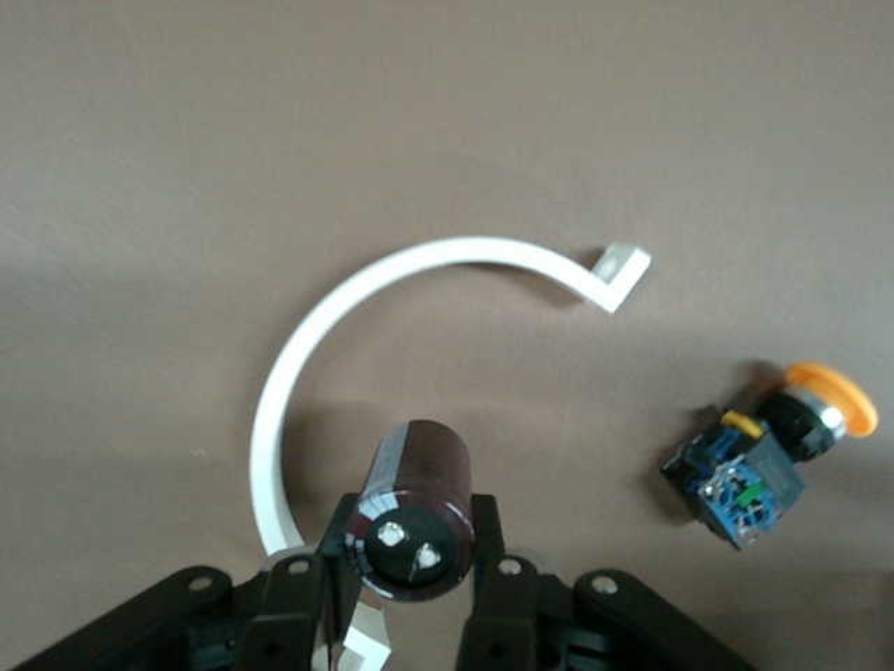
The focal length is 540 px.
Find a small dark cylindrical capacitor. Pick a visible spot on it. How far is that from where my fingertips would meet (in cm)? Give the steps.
Where the fingertips would meet: at (417, 546), depth ≈ 16.4 cm
Small dark cylindrical capacitor: at (411, 534), depth ≈ 12.3 cm
Forward = object depth − fingertip depth = 12.3 − 16.4 = -4.1 cm
Right of the fingertips ≈ 0.1 cm
Down from the fingertips ≈ -1.8 cm
Distance = √(forward² + right² + down²) = √((-4.1)² + 0.1² + (-1.8)²) = 4.5 cm
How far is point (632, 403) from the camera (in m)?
0.227
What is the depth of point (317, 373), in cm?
20.0
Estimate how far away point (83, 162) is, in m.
0.181
